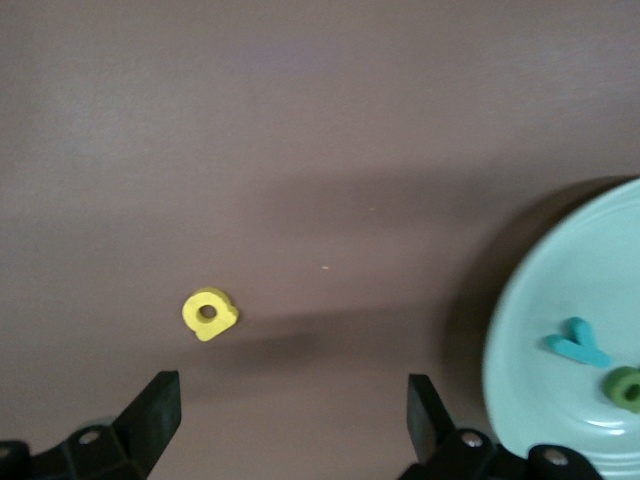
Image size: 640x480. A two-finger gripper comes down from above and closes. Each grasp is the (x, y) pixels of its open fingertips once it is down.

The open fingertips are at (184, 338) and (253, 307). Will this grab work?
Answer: Yes

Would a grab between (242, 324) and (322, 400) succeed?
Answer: No

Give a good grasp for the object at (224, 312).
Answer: [[175, 331], [244, 287]]

